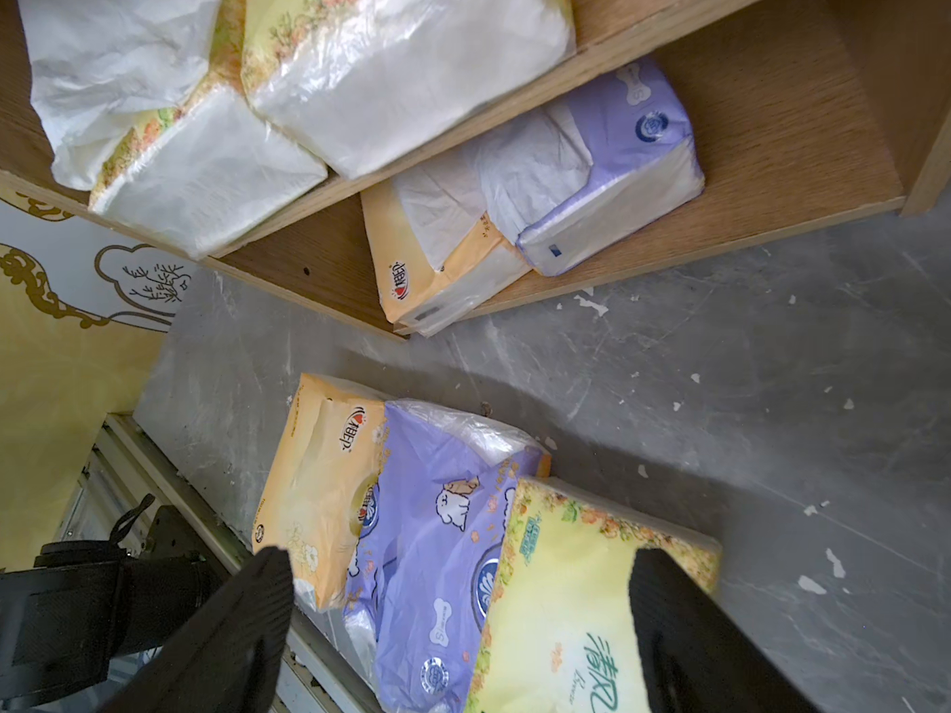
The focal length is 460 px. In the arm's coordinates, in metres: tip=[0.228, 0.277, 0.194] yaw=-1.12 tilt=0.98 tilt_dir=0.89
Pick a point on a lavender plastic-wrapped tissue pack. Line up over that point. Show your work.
Lavender plastic-wrapped tissue pack: at (436, 507)
Going straight down, the gripper lands at: (620, 540)
Error right in the picture: about -0.100 m
Error up in the picture: about 0.012 m
Picture right, in the arm's axes = (cos(yaw), sin(yaw)) = (cos(-1.12), sin(-1.12)) = (0.436, -0.900)
Picture up, in the arm's axes = (-sin(yaw), cos(yaw)) = (0.900, 0.436)
Move = error right * picture right + error up * picture up = -0.100 * (0.436, -0.900) + 0.012 * (0.900, 0.436) = (-0.033, 0.095) m
Target = tip + move = (0.228, 0.277) + (-0.033, 0.095) = (0.195, 0.372) m
Length of the move = sqrt((-0.033)^2 + 0.095^2) = 0.101 m
Lined up before the move (within 0.02 m)? 0.101 >= 0.02, so no
